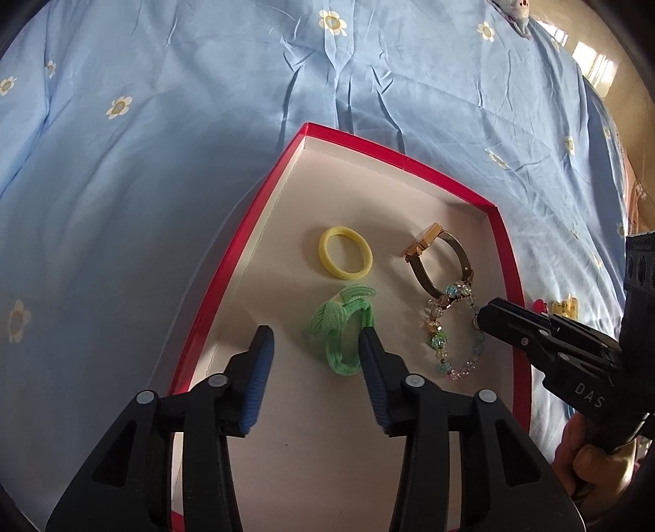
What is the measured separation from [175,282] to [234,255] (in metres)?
0.051

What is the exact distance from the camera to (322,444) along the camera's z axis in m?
0.107

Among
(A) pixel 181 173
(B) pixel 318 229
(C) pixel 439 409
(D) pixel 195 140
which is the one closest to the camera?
(C) pixel 439 409

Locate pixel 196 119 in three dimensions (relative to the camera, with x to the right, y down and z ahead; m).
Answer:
(-0.143, -0.180, 0.239)

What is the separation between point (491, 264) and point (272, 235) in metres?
0.194

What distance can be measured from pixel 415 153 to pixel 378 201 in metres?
0.108

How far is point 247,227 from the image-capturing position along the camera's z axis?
0.133m

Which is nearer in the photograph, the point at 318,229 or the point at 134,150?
the point at 318,229

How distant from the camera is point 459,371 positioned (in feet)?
0.456

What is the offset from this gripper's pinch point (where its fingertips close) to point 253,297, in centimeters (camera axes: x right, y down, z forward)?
(-3.5, -1.9, 0.8)

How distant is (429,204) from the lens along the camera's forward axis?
0.213 metres

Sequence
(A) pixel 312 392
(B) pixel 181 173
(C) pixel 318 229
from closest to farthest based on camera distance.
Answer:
1. (A) pixel 312 392
2. (C) pixel 318 229
3. (B) pixel 181 173

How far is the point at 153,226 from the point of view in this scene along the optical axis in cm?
16.0

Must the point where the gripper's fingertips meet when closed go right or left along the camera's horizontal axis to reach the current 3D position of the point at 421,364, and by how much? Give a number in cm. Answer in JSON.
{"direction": "right", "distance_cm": 6.6}

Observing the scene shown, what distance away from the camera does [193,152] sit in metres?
0.211

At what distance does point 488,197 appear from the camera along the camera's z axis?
0.234 m

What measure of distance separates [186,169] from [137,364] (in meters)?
0.169

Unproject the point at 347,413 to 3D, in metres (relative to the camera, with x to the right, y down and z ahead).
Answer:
(0.017, 0.076, 0.118)

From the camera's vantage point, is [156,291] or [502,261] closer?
[156,291]

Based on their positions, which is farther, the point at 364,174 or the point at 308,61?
the point at 308,61

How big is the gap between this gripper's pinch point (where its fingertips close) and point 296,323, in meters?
0.013

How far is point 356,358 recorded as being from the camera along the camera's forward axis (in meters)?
0.127

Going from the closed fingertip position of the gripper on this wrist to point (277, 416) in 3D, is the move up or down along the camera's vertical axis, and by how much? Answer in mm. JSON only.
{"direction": "down", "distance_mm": 39}

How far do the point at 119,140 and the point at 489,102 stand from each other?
57.9 cm

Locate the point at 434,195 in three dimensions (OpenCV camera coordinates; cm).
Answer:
(11.5, -7.1, 21.9)

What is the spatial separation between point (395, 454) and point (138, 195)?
269 millimetres

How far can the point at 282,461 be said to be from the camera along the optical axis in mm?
99
